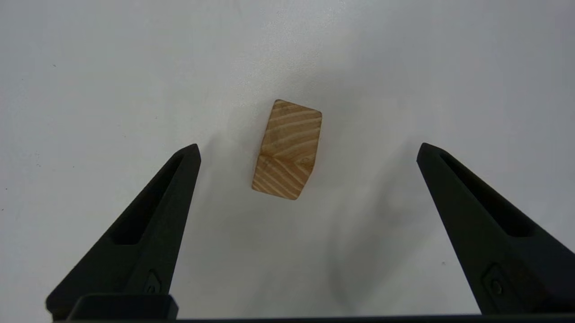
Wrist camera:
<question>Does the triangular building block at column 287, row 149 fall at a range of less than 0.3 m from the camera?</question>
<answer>Yes</answer>
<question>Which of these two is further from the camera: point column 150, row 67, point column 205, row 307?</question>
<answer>My answer is point column 205, row 307.</answer>
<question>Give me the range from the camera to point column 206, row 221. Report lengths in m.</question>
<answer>Close to 0.156 m.</answer>
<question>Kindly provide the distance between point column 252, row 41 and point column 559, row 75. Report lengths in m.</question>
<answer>0.154 m or so.</answer>
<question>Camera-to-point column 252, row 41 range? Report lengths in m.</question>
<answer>I'd say 0.138 m.</answer>
